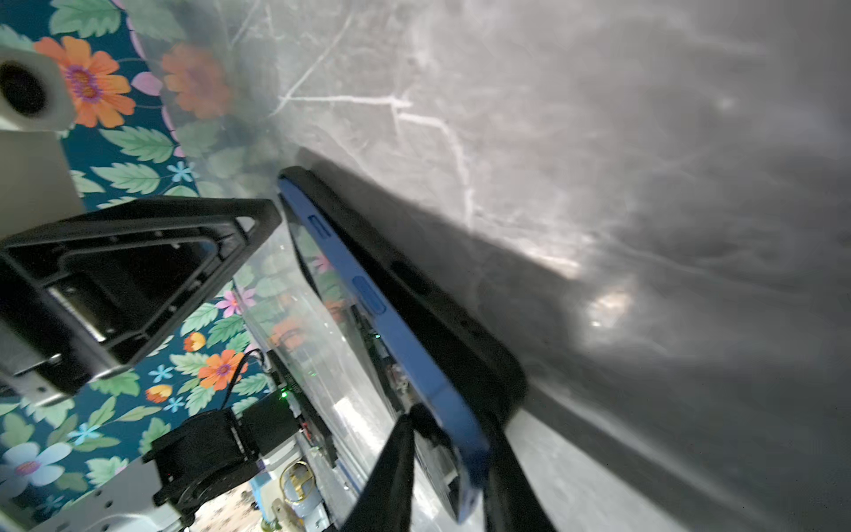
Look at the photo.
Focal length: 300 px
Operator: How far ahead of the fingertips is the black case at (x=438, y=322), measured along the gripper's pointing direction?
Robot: Close to 0.015 m.
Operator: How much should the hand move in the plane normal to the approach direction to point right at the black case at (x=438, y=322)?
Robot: Shift 0.001 m to the left and 0.027 m up.
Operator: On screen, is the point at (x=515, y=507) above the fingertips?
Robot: No.
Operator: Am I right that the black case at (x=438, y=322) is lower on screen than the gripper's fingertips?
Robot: No.
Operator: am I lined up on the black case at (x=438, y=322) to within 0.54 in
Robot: No.
